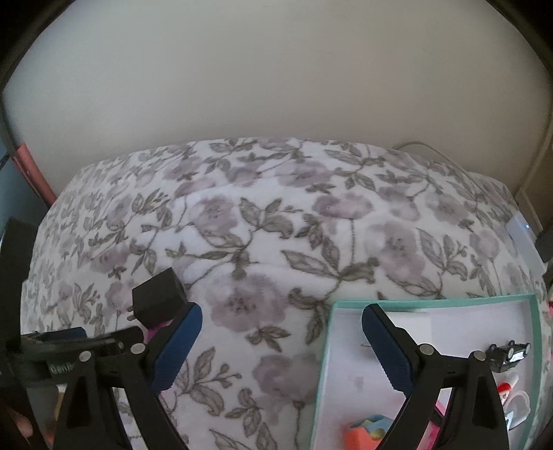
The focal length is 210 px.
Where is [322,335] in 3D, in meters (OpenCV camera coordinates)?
(0.035, 0.076, 0.162)

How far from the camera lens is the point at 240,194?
0.826 ft

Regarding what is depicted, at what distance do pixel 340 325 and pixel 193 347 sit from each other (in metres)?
0.130

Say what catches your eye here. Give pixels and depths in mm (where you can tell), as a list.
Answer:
- adapter (160, 298): 157 mm
- blanket (277, 242): 217 mm
- small black toy car (508, 355)
- cream wall (277, 87): 286 mm
- thin cable (437, 151)

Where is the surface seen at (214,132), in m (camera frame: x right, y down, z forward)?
(-0.130, -0.223, 0.368)

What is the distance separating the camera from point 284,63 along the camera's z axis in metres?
0.250

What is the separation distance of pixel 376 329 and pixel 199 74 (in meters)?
0.442

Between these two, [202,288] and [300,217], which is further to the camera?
[300,217]

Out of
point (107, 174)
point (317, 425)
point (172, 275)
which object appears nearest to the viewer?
point (317, 425)

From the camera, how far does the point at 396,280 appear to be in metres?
0.180

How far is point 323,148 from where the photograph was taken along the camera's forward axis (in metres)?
0.305

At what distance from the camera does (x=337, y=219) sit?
0.220 metres

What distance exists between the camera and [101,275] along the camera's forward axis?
0.213 meters

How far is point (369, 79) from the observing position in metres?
0.241

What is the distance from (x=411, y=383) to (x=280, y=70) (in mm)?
395

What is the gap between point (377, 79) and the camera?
9.31 inches

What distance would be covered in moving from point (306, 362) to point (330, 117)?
35.5cm
